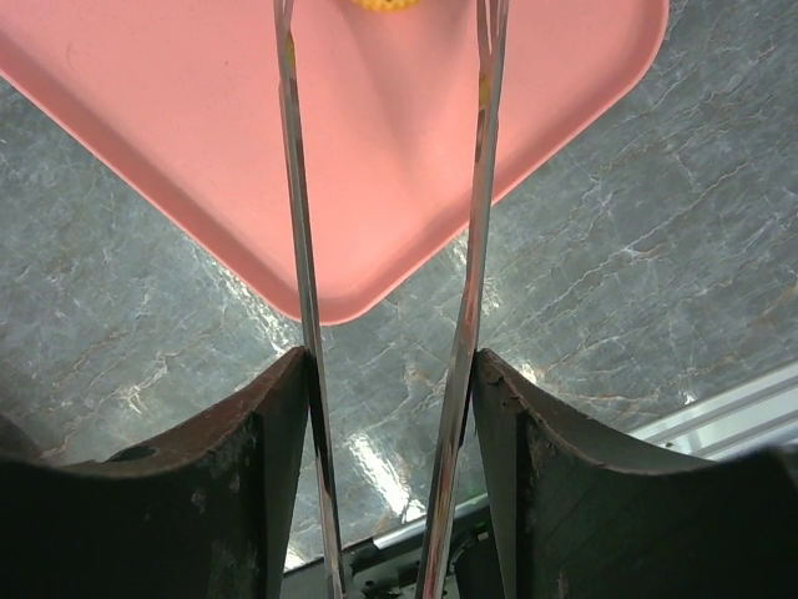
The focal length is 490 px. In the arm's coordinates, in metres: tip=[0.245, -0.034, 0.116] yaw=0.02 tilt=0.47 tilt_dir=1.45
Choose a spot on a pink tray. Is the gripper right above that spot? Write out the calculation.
Pink tray: pixel (165, 86)
Going straight down, the gripper lands at: (376, 251)
Offset right in the image ≈ -0.086 m
Offset up in the image ≈ 0.077 m
Image right, in the arm's axes = (cos(yaw), sin(yaw)) = (cos(0.02), sin(0.02)) = (1.000, 0.020)
Image up, in the arm's axes = (-sin(yaw), cos(yaw)) = (-0.020, 1.000)
Move = offset right × image right + offset up × image up = -0.086 × (1.000, 0.020) + 0.077 × (-0.020, 1.000) = (-0.088, 0.075) m
Target = tip + move = (0.245, -0.034) + (-0.088, 0.075) = (0.157, 0.041) m
Distance to move = √((-0.088)² + 0.075²) = 0.116 m
Lined up (within 0.02 m)? 0.116 ≥ 0.02, so no
